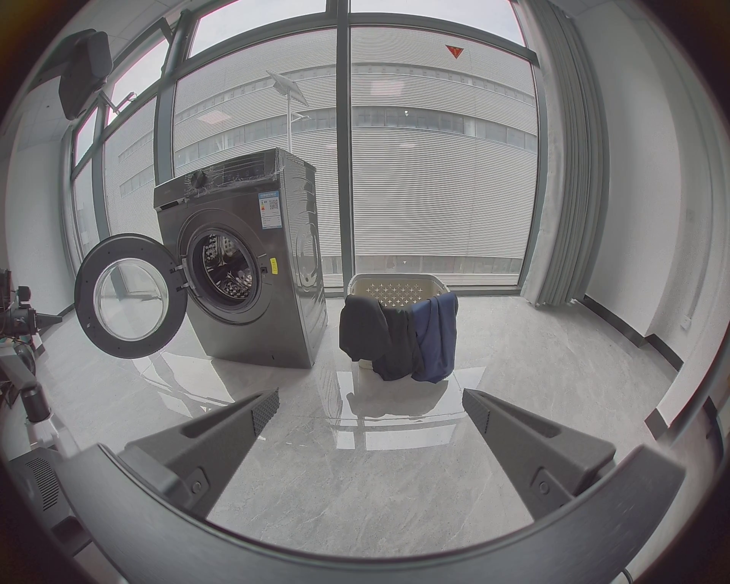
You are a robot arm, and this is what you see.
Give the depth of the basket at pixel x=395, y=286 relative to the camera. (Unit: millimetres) approximately 901mm
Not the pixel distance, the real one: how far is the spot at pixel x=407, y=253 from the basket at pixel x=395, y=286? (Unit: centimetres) approximately 57.4cm
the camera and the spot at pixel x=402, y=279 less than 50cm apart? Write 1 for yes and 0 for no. 0
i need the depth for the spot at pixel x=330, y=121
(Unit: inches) approximately 38.0in
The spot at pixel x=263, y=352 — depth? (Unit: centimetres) approximately 77.4cm
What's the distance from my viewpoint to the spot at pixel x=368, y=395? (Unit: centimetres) approximately 70.3cm
